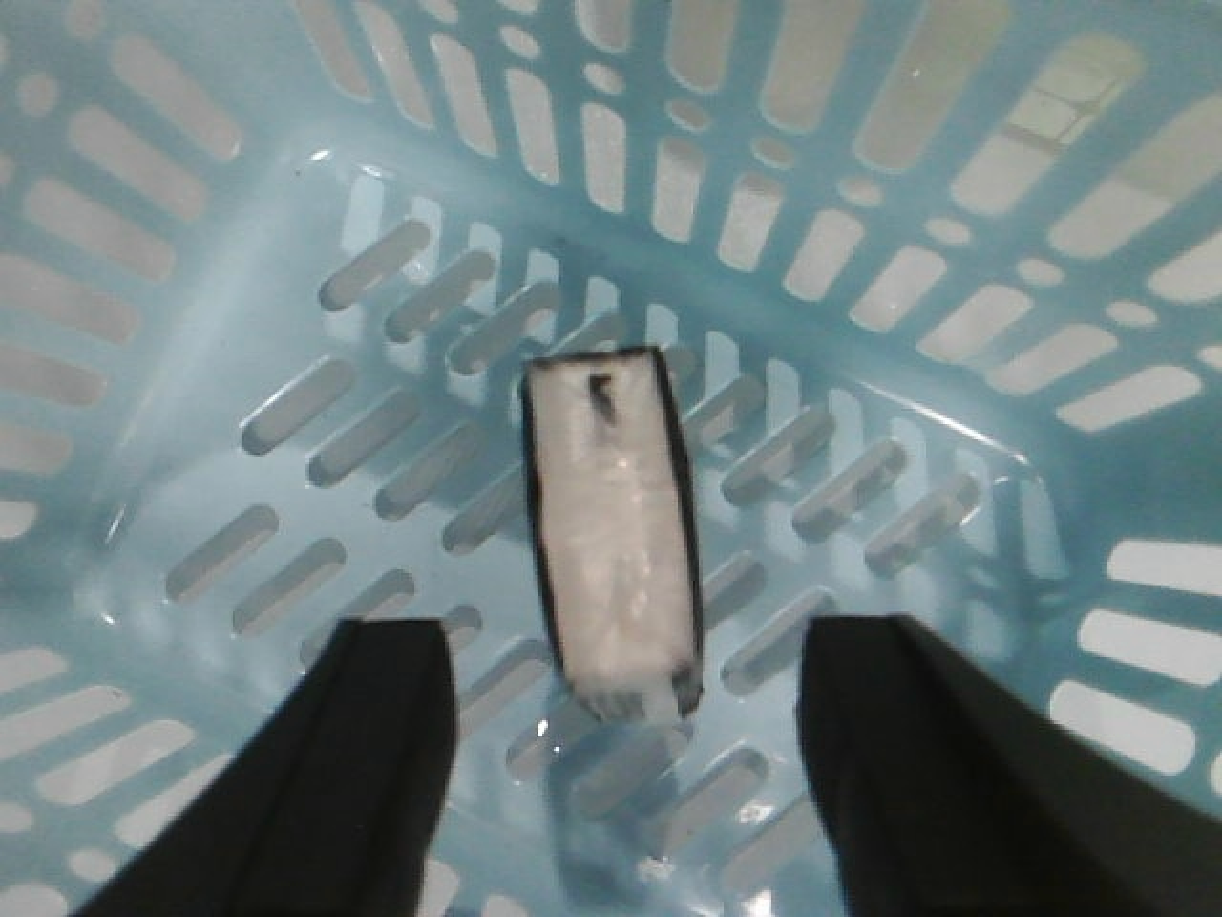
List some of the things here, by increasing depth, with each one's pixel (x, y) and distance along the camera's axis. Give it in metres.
- white rectangular object: [610, 484], 0.150 m
- light blue plastic basket: [932, 291], 0.212 m

